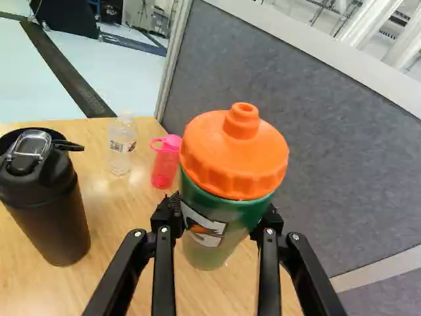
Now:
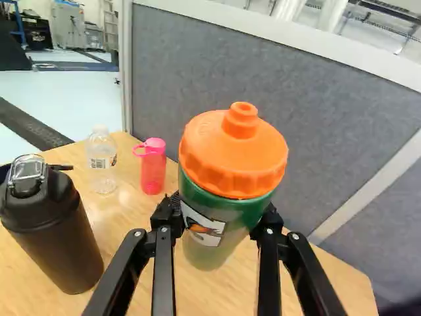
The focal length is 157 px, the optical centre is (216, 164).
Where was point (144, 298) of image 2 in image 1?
hidden
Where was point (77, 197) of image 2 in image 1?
[73, 182]
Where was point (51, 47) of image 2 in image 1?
[120, 23]
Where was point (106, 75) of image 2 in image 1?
[159, 59]
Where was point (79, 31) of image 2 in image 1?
[147, 13]
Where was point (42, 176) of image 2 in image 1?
[41, 156]
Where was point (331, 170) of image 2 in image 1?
[357, 226]
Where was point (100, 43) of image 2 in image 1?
[162, 29]
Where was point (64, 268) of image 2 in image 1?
[48, 243]
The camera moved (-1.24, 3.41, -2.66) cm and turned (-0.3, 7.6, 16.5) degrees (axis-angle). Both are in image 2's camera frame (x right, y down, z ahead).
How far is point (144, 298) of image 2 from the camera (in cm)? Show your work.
Same point in image 1: hidden, so can't triangulate
Depth ≈ 29.5 cm
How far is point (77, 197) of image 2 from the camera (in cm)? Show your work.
Same point in image 1: (73, 182)
Lens distortion: small
Corrected for the turn = (73, 182) rotated by (0.3, -7.6, -16.5) degrees = (43, 232)
Shift in y = 232 - 197 = 35 px
Pixels from centre = 232 - 164 = 68 px
Depth = (focal length * move down - pixels from centre * move ahead) / shift = (157 * 3.41 - 68 * (-2.66)) / 35 = (535.37 - (-180.88)) / 35 = 716.25 / 35 = 20.5 cm
